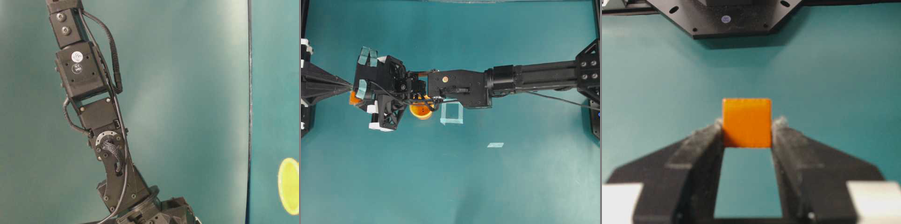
- Camera distance of the block located at (746, 122) (cm)? A rough figure will do.
- The block located at (746, 122) lies at roughly 14 cm from the camera.
- Which of point (761, 111) or point (711, 64) is the shorter distance from the camera?
- The nearer to the camera, of point (761, 111) and point (711, 64), is point (761, 111).
- Which has the larger distance to the camera, point (885, 105) or point (663, 183)?
- Seen from the camera, of point (885, 105) and point (663, 183) the further one is point (885, 105).
- Depth estimate for point (711, 109), please. In cm, please. A rough figure will do.
- The distance from the camera to point (711, 109) is 30 cm.
- camera to point (819, 39) distance pls
In cm, please. A rough figure will do.
- The distance from the camera to point (819, 39) is 33 cm.
- what is distance of point (796, 112) to the camera
In cm, please. A rough figure will do.
- The range from the camera to point (796, 112) is 30 cm.
